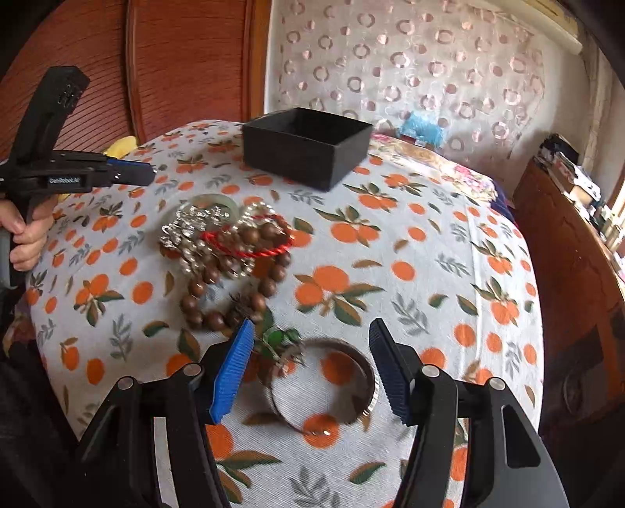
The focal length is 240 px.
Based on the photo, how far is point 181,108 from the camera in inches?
31.70

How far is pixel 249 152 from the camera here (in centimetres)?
27.0

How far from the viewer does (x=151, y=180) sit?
0.589 ft

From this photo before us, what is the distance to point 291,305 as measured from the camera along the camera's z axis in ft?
0.536

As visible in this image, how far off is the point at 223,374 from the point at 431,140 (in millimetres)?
2029

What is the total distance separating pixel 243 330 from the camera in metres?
0.106

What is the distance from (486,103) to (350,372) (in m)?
2.113

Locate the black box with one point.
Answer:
(307, 145)

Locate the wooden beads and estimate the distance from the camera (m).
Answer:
(231,289), 0.167 m

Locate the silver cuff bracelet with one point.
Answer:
[326, 385]

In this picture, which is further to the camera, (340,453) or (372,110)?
(372,110)

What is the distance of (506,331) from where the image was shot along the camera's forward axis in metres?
0.157

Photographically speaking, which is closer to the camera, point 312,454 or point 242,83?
point 312,454

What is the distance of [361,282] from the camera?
18.0 cm

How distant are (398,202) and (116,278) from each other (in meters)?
0.301

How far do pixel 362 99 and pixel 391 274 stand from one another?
6.700 ft

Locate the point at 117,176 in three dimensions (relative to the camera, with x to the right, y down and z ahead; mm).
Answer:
(-165, -74, 145)

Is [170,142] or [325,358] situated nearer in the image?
[325,358]

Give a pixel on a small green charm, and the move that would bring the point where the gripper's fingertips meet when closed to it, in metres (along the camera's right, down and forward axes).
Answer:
[279, 338], offset (-0.021, 0.011, 0.017)

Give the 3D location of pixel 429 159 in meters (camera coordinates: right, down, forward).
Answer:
(0.629, -0.554, 1.091)

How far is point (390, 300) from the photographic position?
0.565 ft
